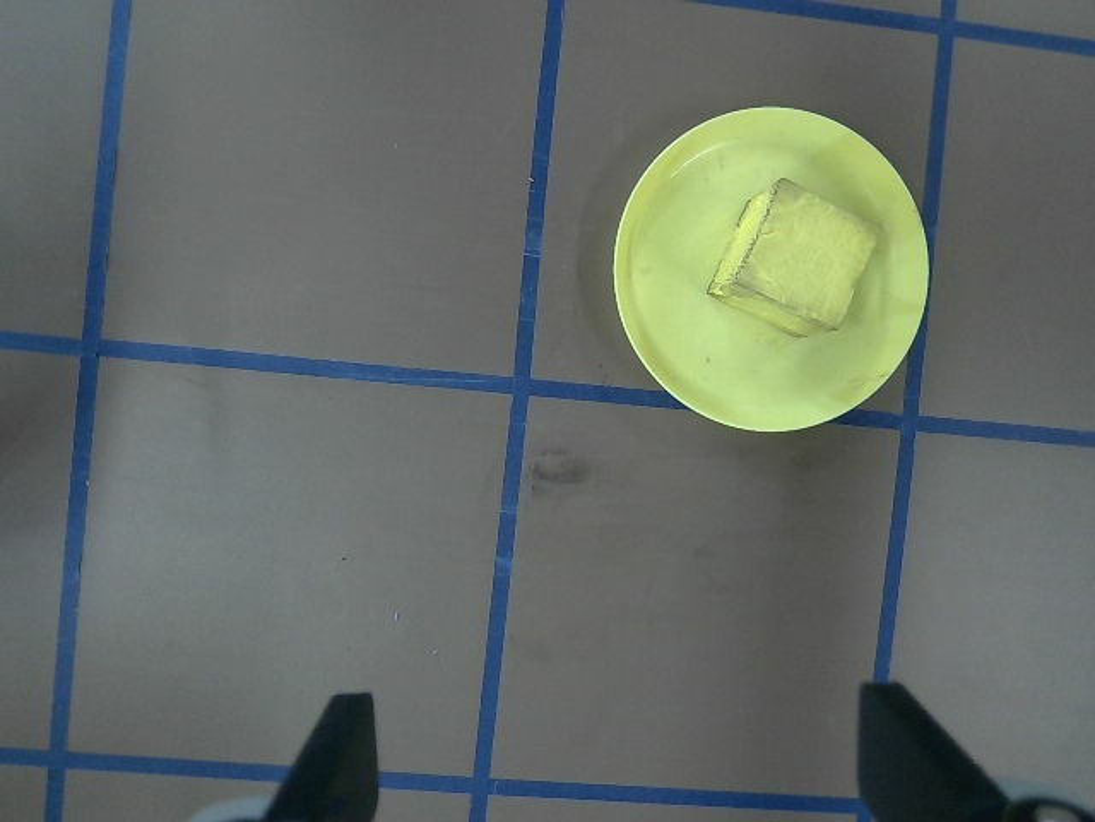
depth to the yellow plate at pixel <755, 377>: 47cm
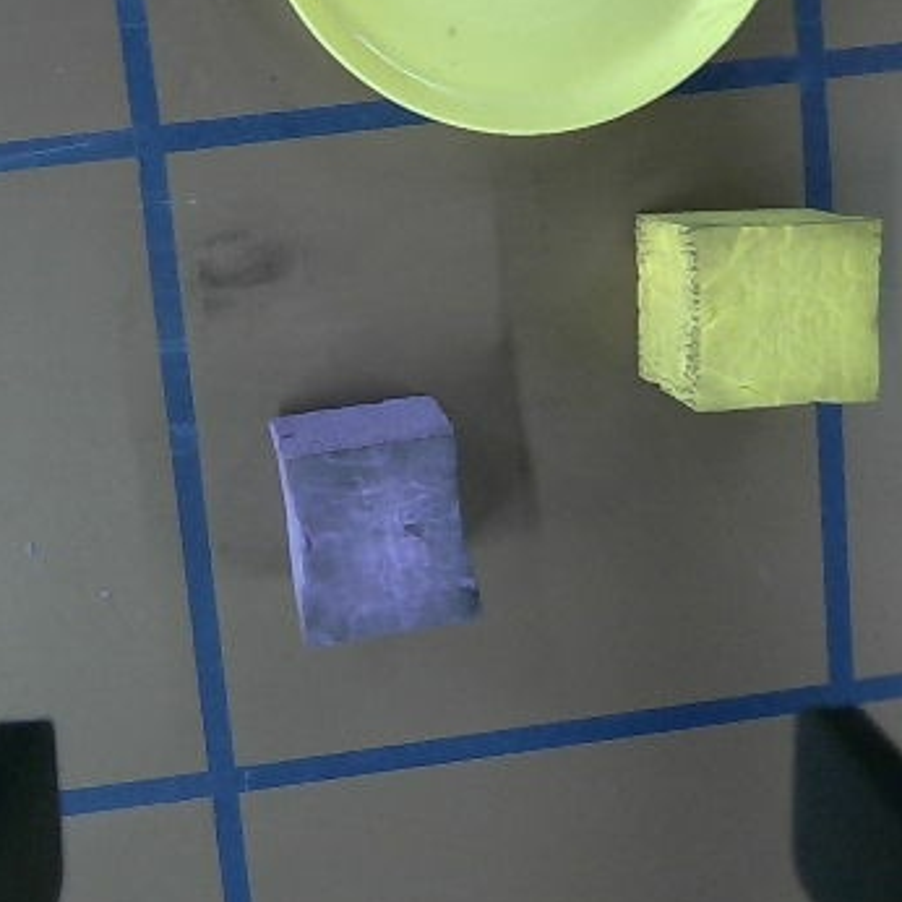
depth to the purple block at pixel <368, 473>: 38cm
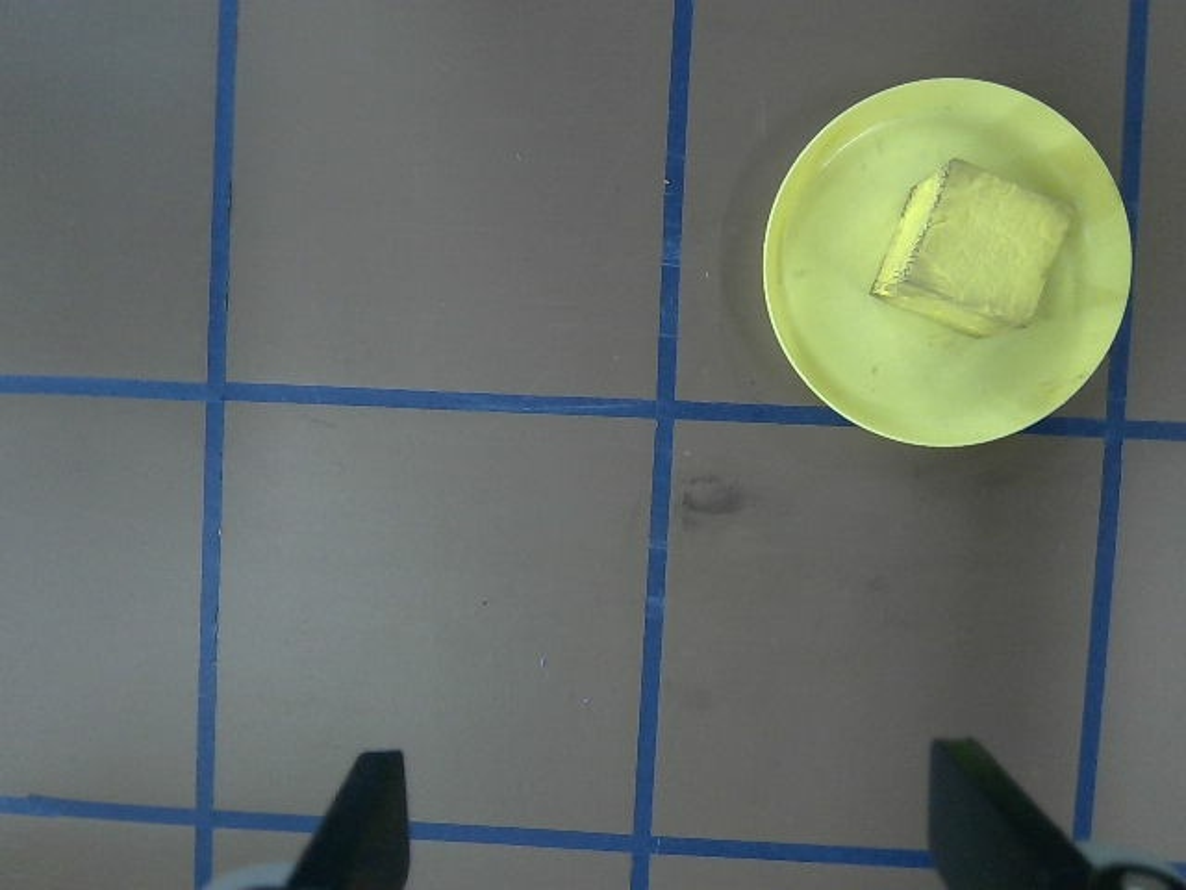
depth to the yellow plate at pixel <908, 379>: 45cm
